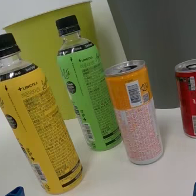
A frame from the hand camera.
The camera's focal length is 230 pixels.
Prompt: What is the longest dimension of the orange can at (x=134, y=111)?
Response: 13.9cm.

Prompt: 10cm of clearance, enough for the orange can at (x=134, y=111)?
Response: Yes.

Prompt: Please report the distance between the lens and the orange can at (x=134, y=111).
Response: 27.9cm.

